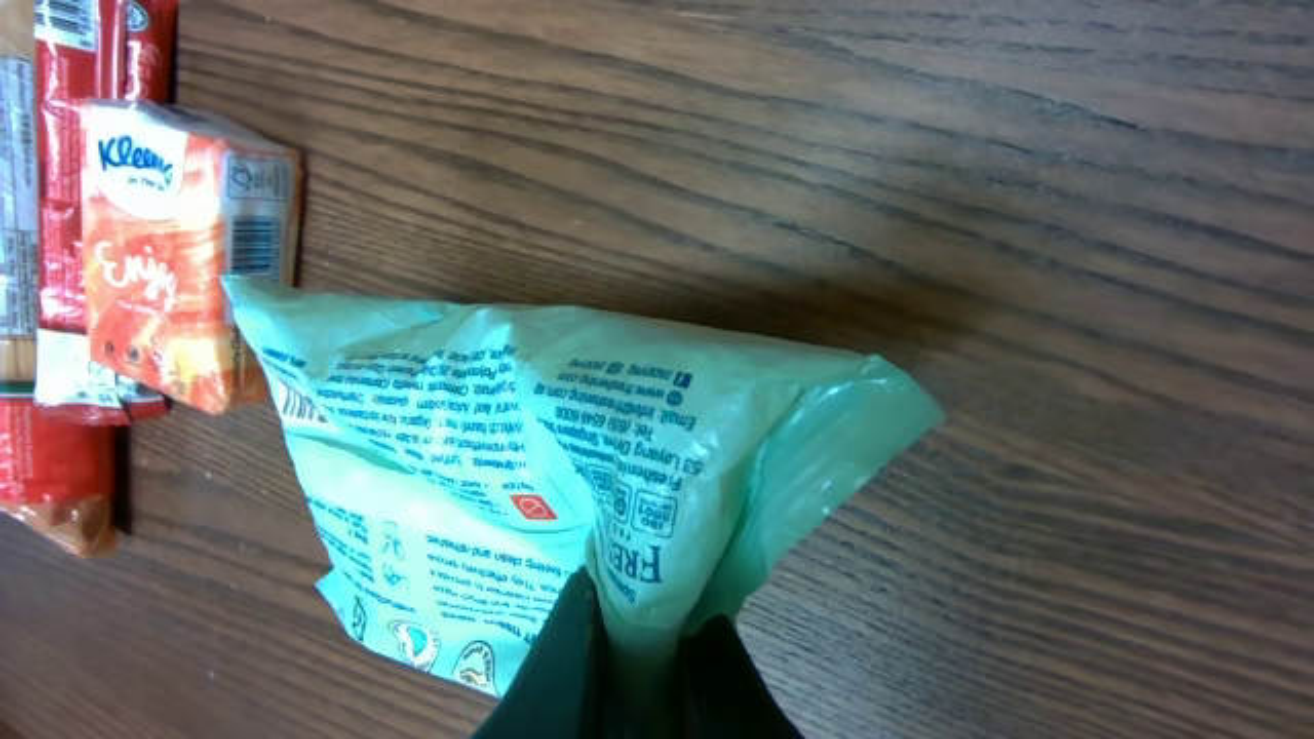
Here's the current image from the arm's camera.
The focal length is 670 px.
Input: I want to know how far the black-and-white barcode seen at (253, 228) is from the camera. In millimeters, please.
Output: 173
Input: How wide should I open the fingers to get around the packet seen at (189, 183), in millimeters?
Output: 56
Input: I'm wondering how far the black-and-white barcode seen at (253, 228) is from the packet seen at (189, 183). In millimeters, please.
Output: 17
